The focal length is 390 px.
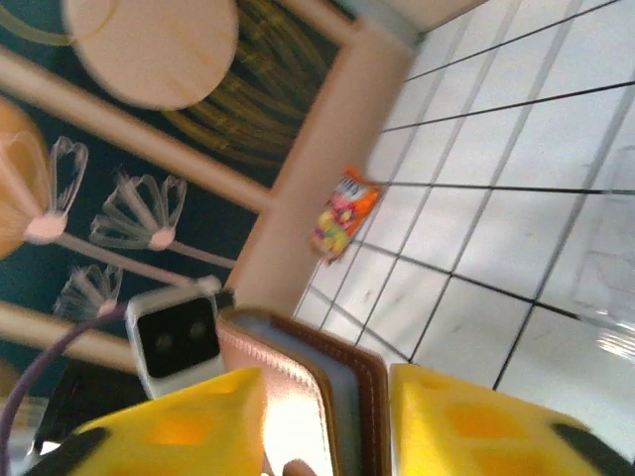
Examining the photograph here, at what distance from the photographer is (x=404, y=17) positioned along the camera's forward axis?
2.422ft

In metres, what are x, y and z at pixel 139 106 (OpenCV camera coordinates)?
(-0.285, -0.217, 0.623)

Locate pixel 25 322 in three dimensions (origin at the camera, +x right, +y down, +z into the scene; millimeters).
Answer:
(-455, 126, 604)

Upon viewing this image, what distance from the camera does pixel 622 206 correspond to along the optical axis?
0.29m

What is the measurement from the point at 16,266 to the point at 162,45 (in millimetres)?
412

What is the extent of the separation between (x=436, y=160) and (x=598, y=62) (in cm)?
19.7

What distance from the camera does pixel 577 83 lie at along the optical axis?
1.207 feet

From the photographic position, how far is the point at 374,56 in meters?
0.76

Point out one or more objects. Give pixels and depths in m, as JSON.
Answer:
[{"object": "wallet", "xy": [347, 387], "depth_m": 0.097}]

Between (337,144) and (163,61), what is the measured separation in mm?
328

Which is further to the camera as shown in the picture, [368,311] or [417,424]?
[368,311]

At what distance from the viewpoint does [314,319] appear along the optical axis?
61.4 centimetres

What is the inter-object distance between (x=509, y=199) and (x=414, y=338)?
0.558 feet

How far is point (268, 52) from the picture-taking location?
2.246 ft

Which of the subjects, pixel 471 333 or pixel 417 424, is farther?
pixel 471 333

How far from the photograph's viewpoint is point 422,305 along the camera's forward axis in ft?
1.39

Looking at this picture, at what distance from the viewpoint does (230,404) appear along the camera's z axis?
0.235ft

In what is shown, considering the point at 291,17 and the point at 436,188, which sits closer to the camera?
the point at 436,188
